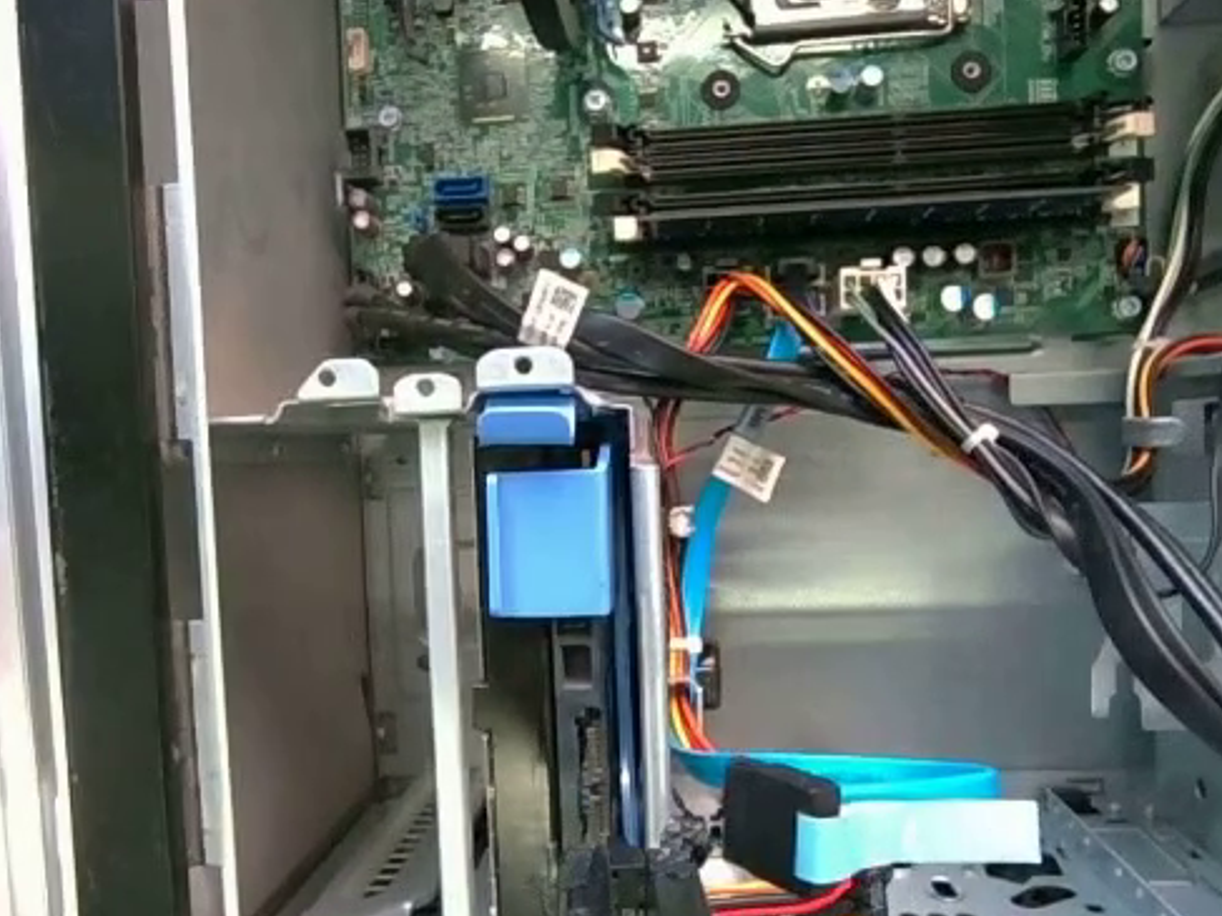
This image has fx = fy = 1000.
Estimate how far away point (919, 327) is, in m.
0.304
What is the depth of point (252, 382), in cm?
23.9
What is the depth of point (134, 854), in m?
0.172
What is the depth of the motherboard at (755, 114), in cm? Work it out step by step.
Actual size ≈ 23.8 cm
Edge pixels: (347, 114), (1147, 114)
Apparent size = 1147 - 347 = 800 px
Depth = focal length · actual size / apparent size = 1000 · 23.8 / 800 = 29.8 cm
